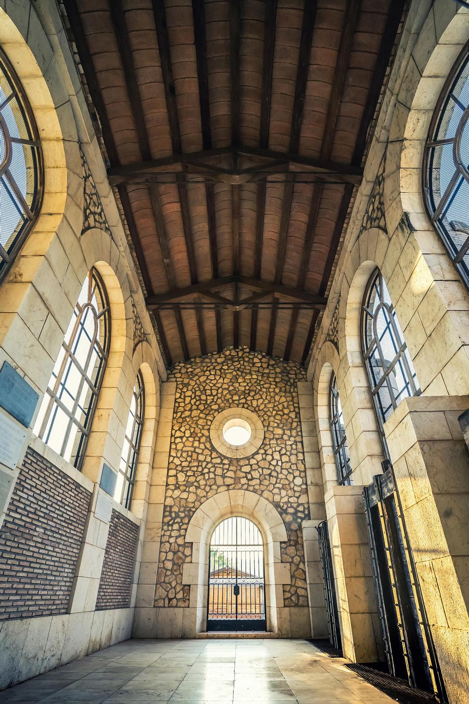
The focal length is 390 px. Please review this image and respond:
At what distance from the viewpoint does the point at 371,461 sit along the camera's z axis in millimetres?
4770

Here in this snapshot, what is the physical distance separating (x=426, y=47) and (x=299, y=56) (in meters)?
1.32

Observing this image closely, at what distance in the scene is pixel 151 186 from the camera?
521 centimetres

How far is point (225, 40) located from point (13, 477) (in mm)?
4653

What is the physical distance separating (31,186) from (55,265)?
30.9 inches

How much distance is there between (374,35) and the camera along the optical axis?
3752mm

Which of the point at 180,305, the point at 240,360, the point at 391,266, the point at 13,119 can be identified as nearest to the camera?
the point at 13,119

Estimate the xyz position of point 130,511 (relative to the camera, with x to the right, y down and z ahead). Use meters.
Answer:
(-1.71, 2.62, 6.36)

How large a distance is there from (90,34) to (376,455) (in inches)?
216

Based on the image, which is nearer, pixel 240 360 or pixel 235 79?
pixel 235 79

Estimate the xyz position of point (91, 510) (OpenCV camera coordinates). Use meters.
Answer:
(-1.70, 1.88, 4.60)

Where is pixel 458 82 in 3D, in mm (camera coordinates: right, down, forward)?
(1901, -2284, 3281)

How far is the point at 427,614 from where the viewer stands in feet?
8.00

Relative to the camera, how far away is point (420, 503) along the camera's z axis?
8.00 feet

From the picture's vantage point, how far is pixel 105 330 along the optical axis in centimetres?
558

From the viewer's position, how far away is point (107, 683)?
9.97 ft

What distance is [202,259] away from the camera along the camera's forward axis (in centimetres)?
665

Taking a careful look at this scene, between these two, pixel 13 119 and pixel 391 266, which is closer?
pixel 13 119

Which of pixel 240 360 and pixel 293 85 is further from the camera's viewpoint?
pixel 240 360

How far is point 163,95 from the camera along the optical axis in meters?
4.39

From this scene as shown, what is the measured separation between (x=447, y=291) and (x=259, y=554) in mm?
5982

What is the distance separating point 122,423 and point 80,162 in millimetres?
3408

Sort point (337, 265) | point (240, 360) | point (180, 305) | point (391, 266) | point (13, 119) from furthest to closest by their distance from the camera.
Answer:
point (240, 360), point (180, 305), point (337, 265), point (391, 266), point (13, 119)
